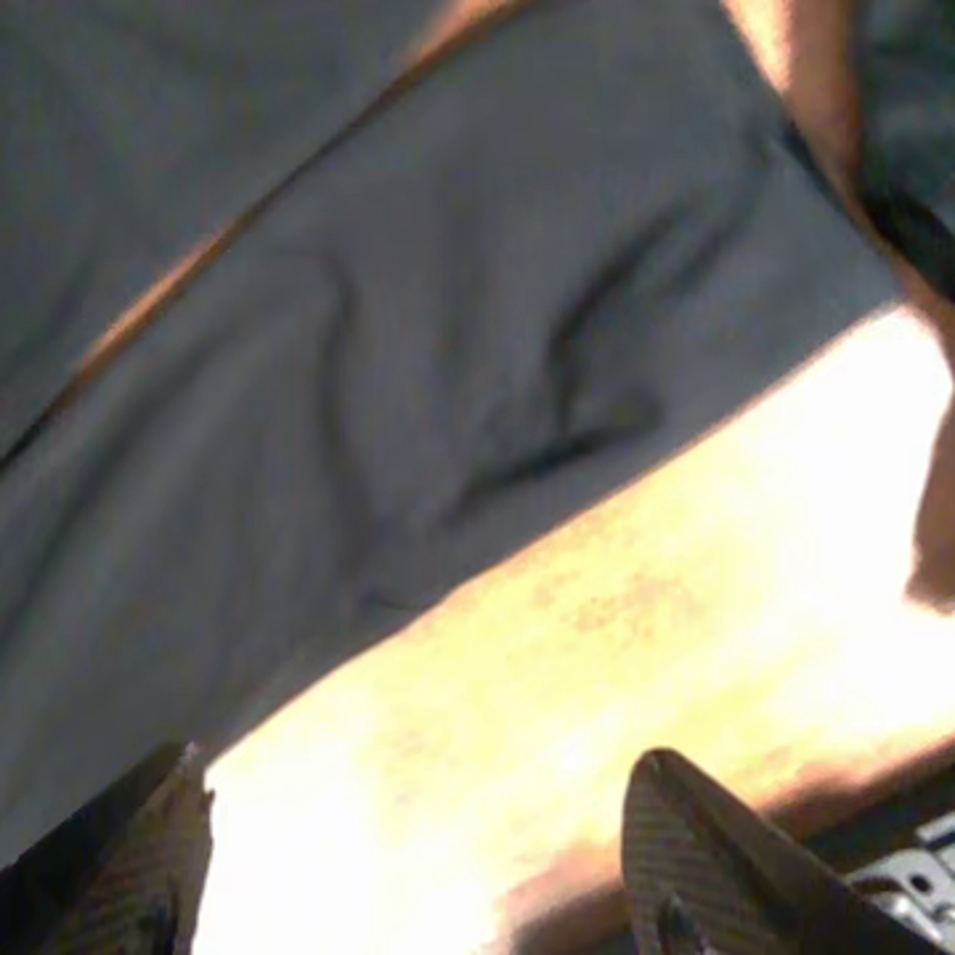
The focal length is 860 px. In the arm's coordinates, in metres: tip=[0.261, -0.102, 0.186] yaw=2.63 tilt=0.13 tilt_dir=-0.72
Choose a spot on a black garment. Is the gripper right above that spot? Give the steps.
Black garment: at (555, 263)
Going straight down, the gripper lands at: (498, 344)
Error right in the picture ≈ 0.016 m
Error up in the picture ≈ 0.026 m
Picture right, in the arm's axes = (cos(yaw), sin(yaw)) = (cos(2.63), sin(2.63)) = (-0.872, 0.490)
Picture up, in the arm's axes = (-sin(yaw), cos(yaw)) = (-0.490, -0.872)
Move = error right × picture right + error up × picture up = 0.016 × (-0.872, 0.490) + 0.026 × (-0.490, -0.872) = (-0.027, -0.015) m
Target = tip + move = (0.261, -0.102) + (-0.027, -0.015) = (0.234, -0.117) m
Length of the move = √((-0.027)² + (-0.015)²) = 0.031 m
Lined up (within 0.02 m)? 0.031 ≥ 0.02, so no
